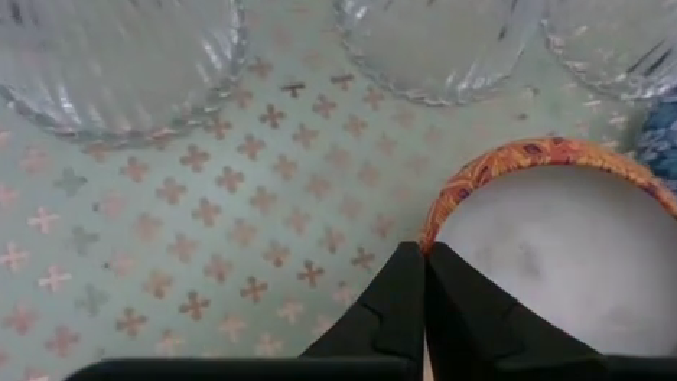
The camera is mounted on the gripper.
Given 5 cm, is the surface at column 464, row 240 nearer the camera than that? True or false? False.
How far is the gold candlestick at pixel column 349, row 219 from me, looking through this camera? Not in this picture.
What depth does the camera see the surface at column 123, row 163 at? Approx. 13.5 cm.
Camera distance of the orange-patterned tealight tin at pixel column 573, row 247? Approx. 11.6 cm.
